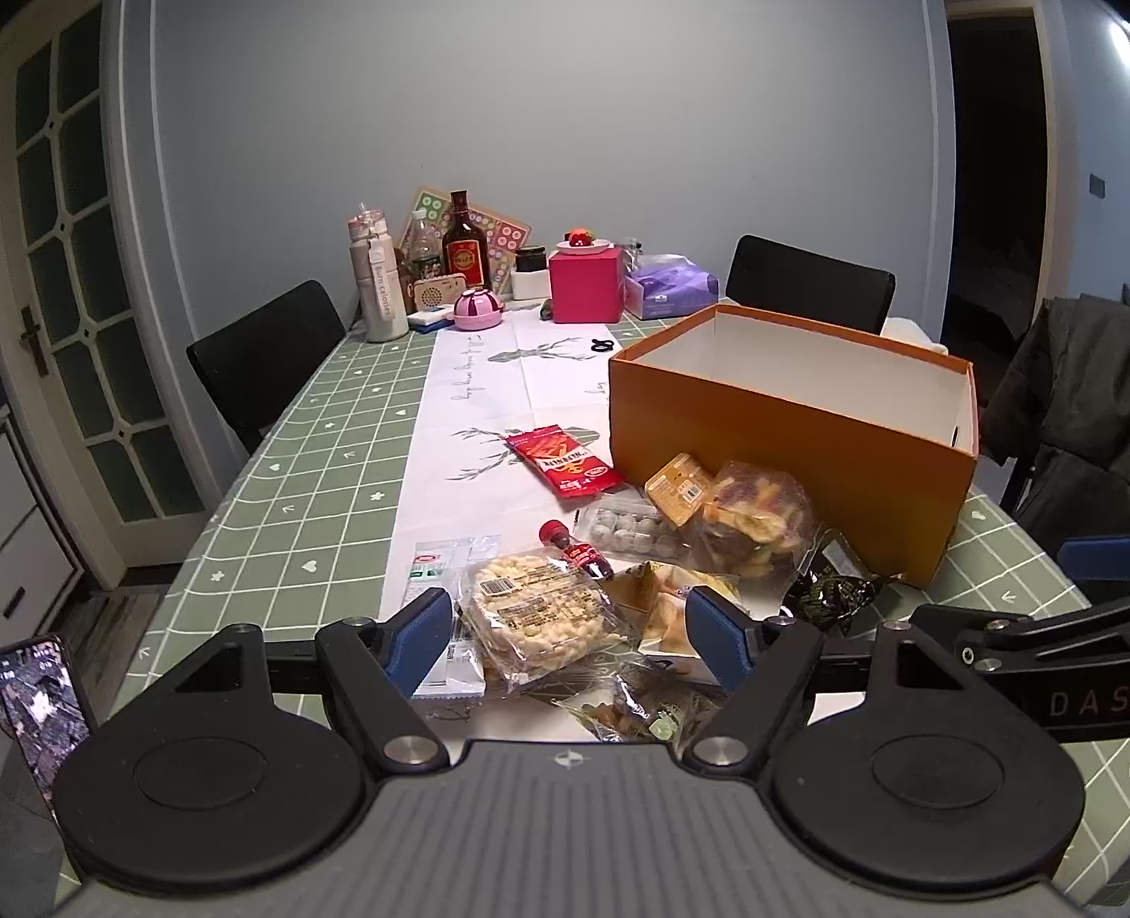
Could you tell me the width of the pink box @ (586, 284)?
around 4.9 inches
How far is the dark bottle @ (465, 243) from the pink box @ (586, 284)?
around 13.8 inches
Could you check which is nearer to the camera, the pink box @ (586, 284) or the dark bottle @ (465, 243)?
the pink box
